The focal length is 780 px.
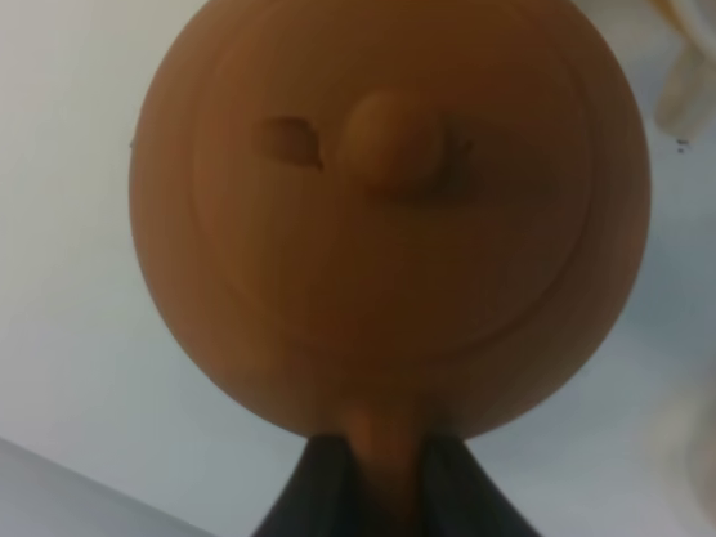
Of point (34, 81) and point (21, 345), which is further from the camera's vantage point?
point (21, 345)

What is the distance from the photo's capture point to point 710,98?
14.1cm

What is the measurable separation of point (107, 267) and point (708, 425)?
204mm

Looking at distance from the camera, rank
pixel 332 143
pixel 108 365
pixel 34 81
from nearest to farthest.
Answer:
pixel 332 143 → pixel 34 81 → pixel 108 365

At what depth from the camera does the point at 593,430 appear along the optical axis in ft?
0.87

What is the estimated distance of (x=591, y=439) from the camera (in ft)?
0.88

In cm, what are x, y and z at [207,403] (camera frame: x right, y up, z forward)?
(-5.7, -5.1, 30.2)

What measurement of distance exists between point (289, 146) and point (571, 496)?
0.24 metres

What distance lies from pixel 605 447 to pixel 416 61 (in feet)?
0.68

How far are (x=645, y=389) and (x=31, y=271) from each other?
214mm

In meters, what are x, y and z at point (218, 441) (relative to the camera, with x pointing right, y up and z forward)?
(-0.055, -0.068, 0.313)

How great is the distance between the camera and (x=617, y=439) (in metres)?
0.27

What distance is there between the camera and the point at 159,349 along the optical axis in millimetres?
291

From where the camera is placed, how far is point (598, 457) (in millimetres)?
274

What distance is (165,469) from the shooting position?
0.34 meters

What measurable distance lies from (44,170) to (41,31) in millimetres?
50

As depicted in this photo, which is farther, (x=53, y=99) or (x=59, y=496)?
(x=59, y=496)

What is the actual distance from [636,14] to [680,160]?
0.04 metres

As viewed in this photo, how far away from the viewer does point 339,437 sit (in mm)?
99

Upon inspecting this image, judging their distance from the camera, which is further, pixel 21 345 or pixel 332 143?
pixel 21 345

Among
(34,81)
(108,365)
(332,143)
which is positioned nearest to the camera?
(332,143)

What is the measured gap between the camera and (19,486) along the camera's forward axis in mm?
338

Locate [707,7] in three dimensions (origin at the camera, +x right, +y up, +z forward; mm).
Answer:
(59, 44, 131)
